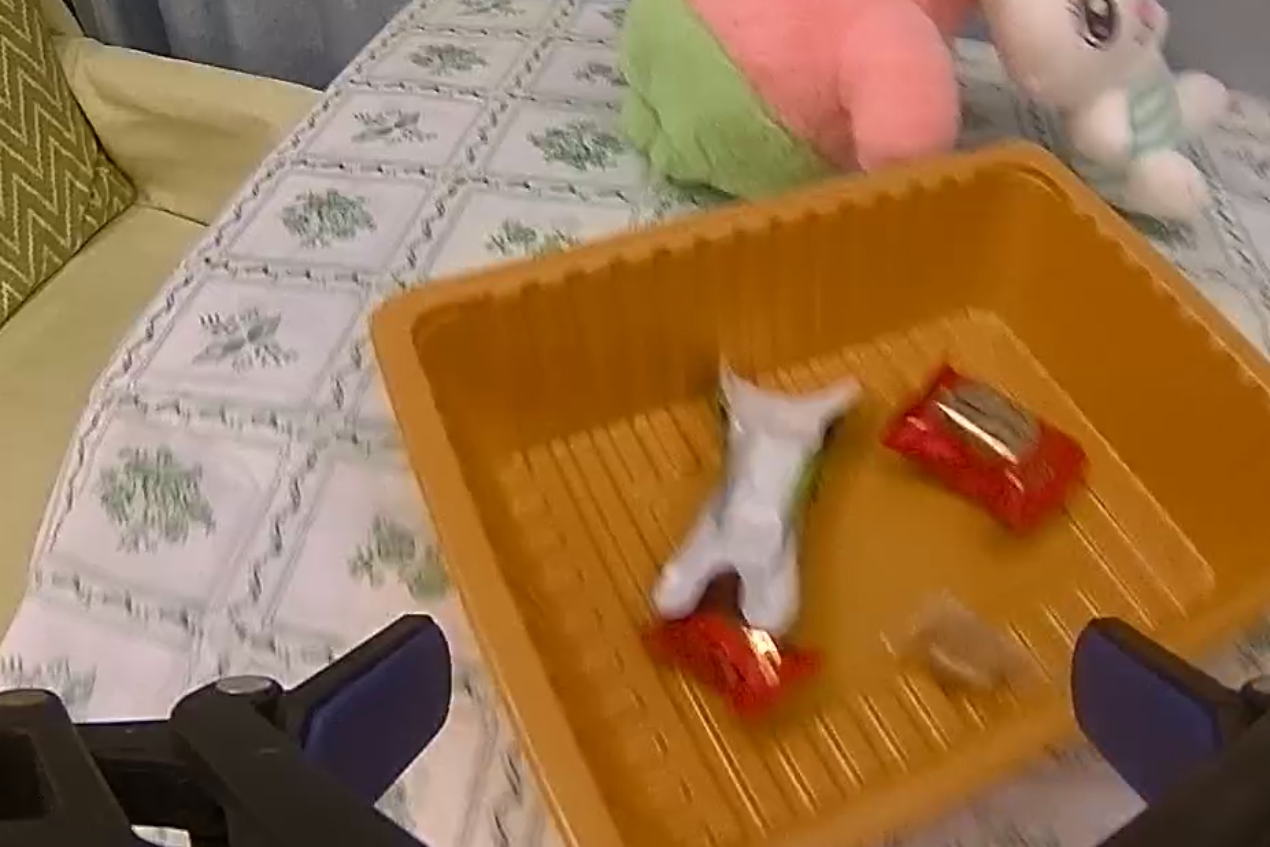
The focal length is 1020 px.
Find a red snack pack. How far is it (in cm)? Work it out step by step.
Pixel: (998, 455)
Endpoints: (917, 399), (1063, 498)
Apparent span = sqrt((1063 - 917)^2 + (498 - 399)^2) = 176 px
Actual span ≈ 6.2 cm
Depth = focal length * actual span / apparent span = 1020 * 6.2 / 176 = 35.9 cm
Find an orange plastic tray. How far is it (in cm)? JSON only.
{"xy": [550, 394], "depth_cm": 34.7}
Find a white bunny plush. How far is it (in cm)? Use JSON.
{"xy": [1074, 15], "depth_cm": 43.2}
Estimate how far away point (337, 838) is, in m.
0.067
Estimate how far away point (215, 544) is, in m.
0.311
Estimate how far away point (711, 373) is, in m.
0.376
